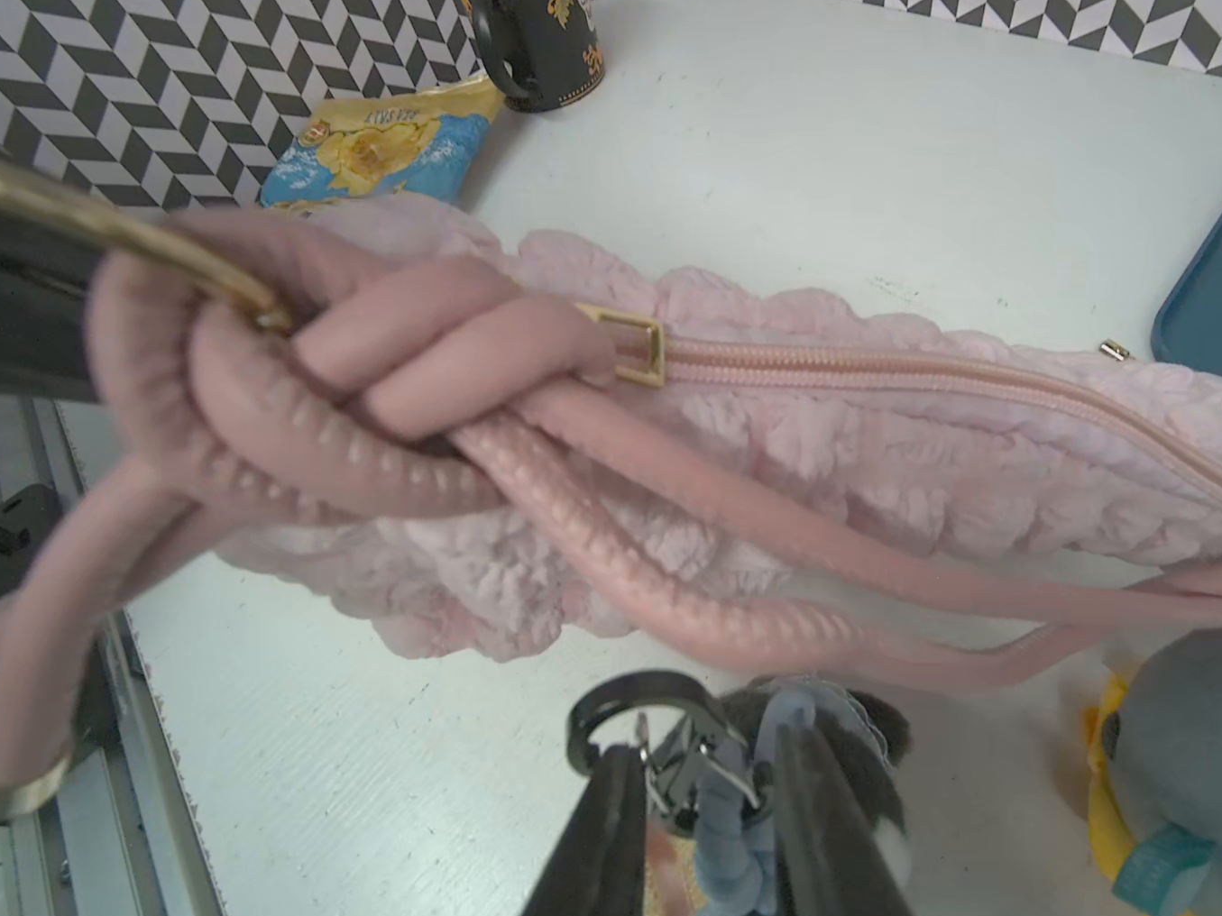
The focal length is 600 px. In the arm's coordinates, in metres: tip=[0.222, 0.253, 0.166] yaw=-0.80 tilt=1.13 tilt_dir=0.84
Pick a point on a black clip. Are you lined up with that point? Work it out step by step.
Black clip: pixel (681, 758)
Going straight down, the gripper lands at: (734, 843)
Gap right in the image ≈ 0.000 m
Gap up in the image ≈ -0.001 m
Image right, in the arm's axes = (cos(yaw), sin(yaw)) = (cos(-0.80), sin(-0.80)) = (0.697, -0.717)
Image up, in the arm's axes = (-sin(yaw), cos(yaw)) = (0.717, 0.697)
Move = gap right · image right + gap up · image up = 0.000 · (0.697, -0.717) + (-0.001) · (0.717, 0.697) = (-0.001, -0.001) m
Goal = tip + move = (0.222, 0.253) + (-0.001, -0.001) = (0.221, 0.252) m
Distance to move = √((-0.001)² + (-0.001)²) = 0.001 m
Lined up (within 0.02 m)? 0.001 < 0.02, so yes
